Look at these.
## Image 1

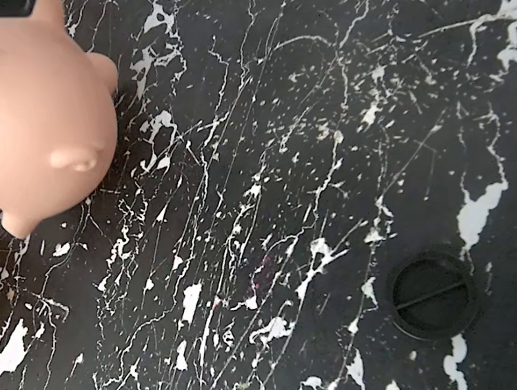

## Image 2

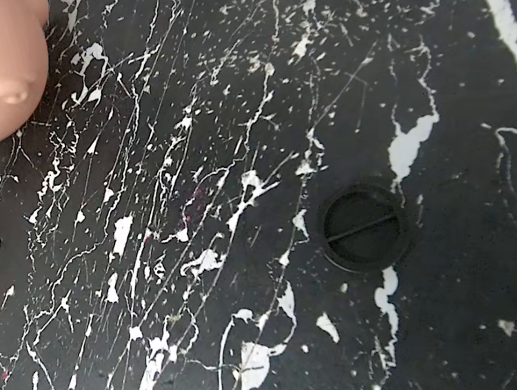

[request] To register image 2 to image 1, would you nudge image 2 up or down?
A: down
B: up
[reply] A: down
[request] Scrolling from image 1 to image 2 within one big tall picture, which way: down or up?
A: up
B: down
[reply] B: down
